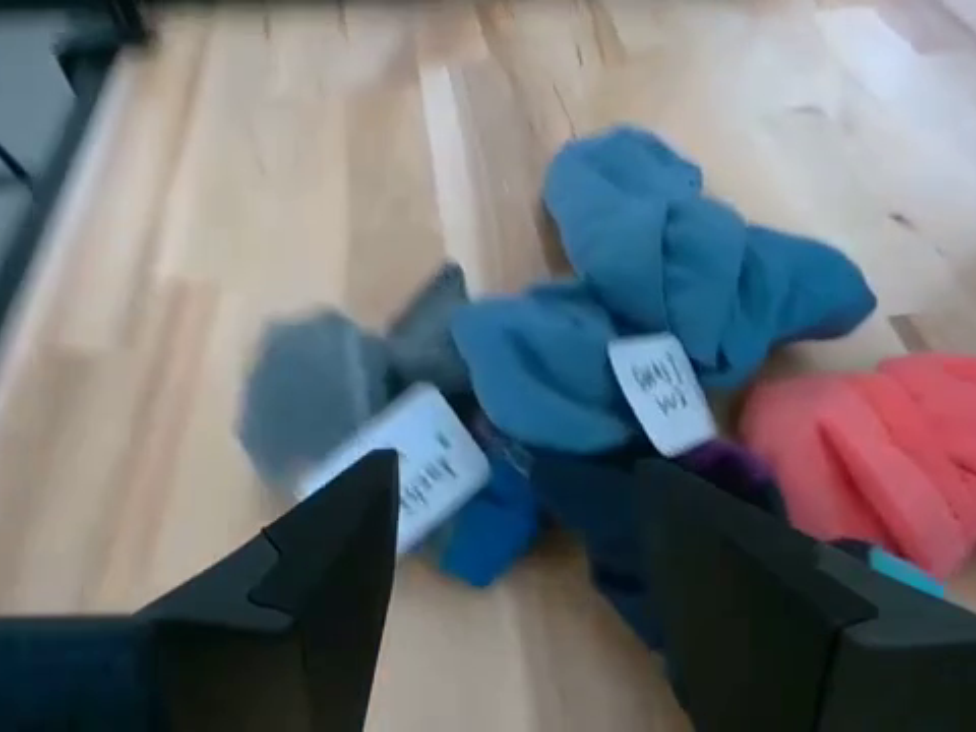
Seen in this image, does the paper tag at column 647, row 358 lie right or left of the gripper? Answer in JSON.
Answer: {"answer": "right"}
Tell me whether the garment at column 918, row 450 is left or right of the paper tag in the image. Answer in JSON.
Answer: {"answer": "right"}
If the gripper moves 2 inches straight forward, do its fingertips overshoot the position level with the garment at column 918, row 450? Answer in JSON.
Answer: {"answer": false}
